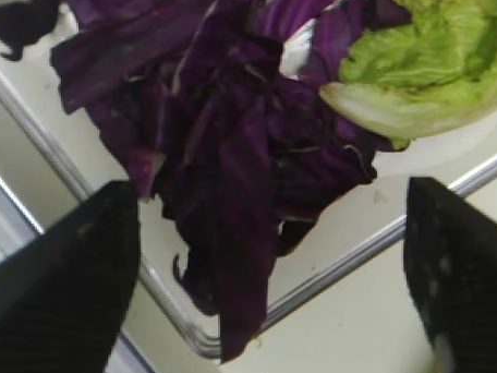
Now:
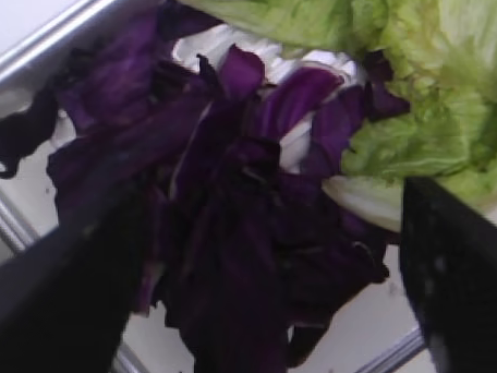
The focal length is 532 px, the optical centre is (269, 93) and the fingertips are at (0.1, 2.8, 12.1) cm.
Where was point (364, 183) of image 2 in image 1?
[360, 90]
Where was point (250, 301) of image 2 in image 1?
[244, 195]
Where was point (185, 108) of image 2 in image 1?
[191, 4]
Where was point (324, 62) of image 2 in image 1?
out of view
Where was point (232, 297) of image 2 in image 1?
[228, 191]
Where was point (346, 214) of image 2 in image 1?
[340, 119]
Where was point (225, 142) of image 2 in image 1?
[229, 42]
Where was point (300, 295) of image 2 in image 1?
[291, 191]
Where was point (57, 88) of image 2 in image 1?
out of view
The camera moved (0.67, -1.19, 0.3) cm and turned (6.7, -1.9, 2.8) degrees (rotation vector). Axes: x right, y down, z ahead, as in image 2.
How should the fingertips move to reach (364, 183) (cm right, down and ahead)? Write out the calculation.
Match in image 1: (360, 90)
Lens distortion: small
Without the rotation = (360, 90) rotated by (-6.7, 1.9, -2.8) degrees = (380, 148)
Shift in y = 148 - 183 = -35 px
Pixels from centre = 148 - 93 = 55 px
Depth = (focal length * move down - pixels from centre * move ahead) / shift = (532 * (-1.19) - 55 * 0.3) / (-35) = (-633.08 - 16.5) / (-35) = -649.58 / (-35) = 18.6 cm
Right of the camera = (x - centre x) * depth / focal length = (364 - 269) * 18.6 / 532 = 3.3 cm
Down from the camera = (y - centre y) * depth / focal length = (183 - 93) * 18.6 / 532 = 3.1 cm
From the fingertips = (right, down, depth) - fingertips = (3.3, 3.1, 18.6) - (0.1, 2.8, 12.1) = (3.2, 0.3, 6.5) cm
Between the fingers? no
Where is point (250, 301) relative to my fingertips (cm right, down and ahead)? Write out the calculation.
Match in image 1: (244, 195)
Lens distortion: small
Without the rotation = (244, 195) rotated by (-6.7, 1.9, -2.8) degrees = (268, 262)
Shift in y = 262 - 301 = -39 px
Pixels from centre = 262 - 93 = 169 px
Depth = (focal length * move down - pixels from centre * move ahead) / shift = (532 * (-1.19) - 169 * 0.3) / (-39) = (-633.08 - 50.7) / (-39) = -683.78 / (-39) = 17.5 cm
Right of the camera = (x - centre x) * depth / focal length = (250 - 269) * 17.5 / 532 = -0.6 cm
Down from the camera = (y - centre y) * depth / focal length = (301 - 93) * 17.5 / 532 = 6.8 cm
From the fingertips = (right, down, depth) - fingertips = (-0.6, 6.8, 17.5) - (0.1, 2.8, 12.1) = (-0.7, 4.0, 5.4) cm
Between the fingers? no
